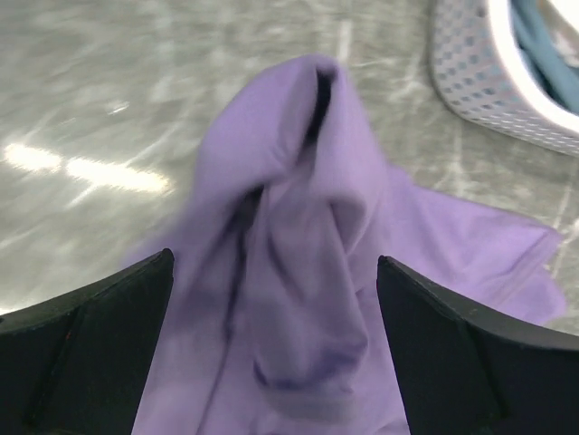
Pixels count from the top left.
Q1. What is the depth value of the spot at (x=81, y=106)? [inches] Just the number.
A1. 8.3

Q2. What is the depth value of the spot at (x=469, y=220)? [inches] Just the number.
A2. 11.4

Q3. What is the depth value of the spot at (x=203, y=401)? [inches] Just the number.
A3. 8.9

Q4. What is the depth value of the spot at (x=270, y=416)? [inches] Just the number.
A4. 9.2

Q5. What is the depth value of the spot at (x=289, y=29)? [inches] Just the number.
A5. 9.7

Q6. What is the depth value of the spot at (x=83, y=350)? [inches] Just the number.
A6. 3.4

